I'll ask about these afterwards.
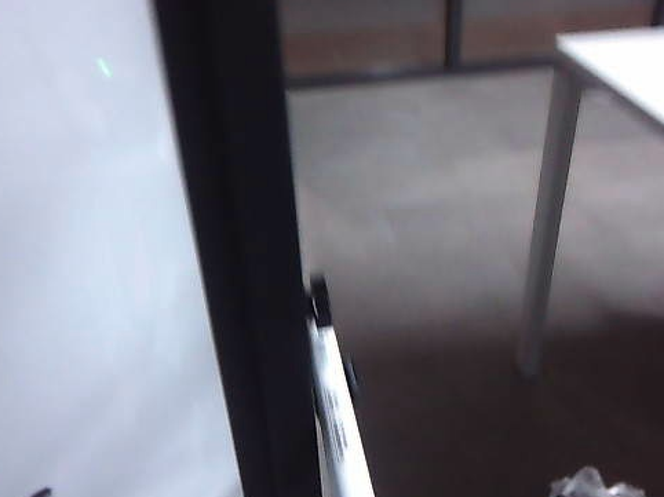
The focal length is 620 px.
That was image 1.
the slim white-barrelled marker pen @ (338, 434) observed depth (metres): 0.252
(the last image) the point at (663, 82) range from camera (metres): 0.852
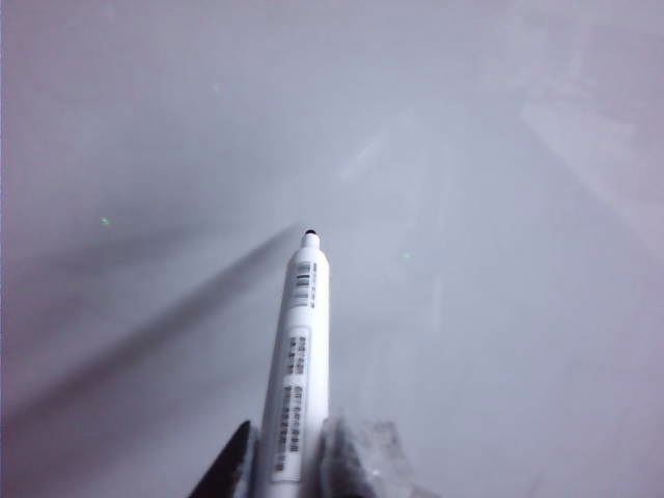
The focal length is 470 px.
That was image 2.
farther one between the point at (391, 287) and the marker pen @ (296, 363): point at (391, 287)
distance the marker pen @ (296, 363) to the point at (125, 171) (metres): 0.160
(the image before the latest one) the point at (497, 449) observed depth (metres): 1.307
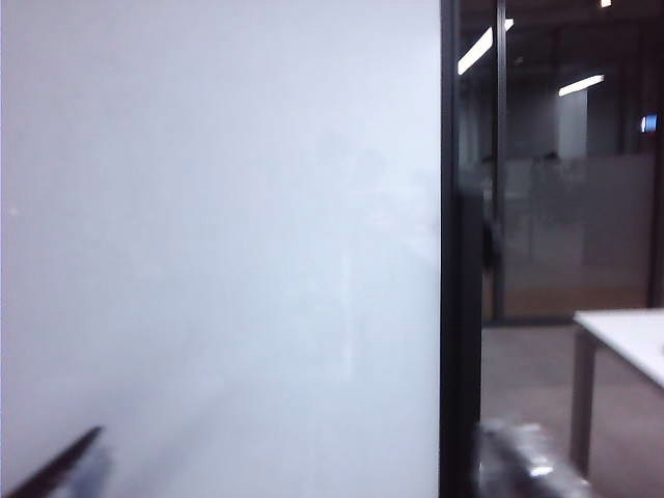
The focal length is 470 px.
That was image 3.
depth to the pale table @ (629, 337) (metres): 1.125
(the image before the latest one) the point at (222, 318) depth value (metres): 0.255
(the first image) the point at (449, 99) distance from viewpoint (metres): 2.986
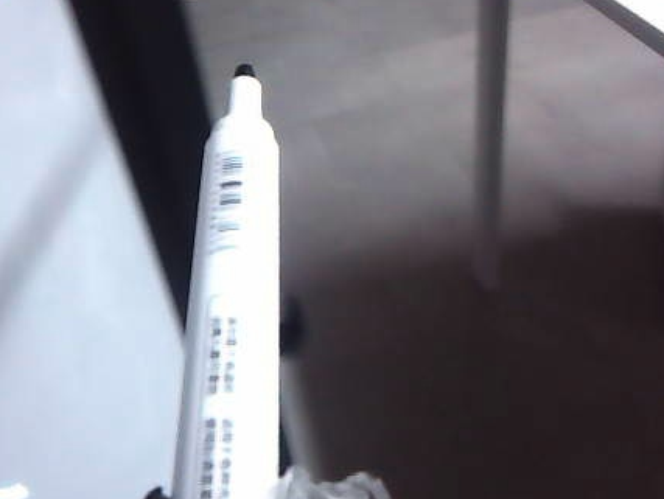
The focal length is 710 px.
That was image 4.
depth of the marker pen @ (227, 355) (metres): 0.105
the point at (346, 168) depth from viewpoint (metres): 1.988
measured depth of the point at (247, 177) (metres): 0.126
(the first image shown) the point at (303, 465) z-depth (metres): 0.282
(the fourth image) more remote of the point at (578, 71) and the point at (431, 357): point at (578, 71)
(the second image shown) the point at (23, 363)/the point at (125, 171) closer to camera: point at (125, 171)
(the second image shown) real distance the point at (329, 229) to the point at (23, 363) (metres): 0.225
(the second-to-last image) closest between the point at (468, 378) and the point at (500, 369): point at (468, 378)
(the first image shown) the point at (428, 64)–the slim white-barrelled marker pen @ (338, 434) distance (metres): 3.026
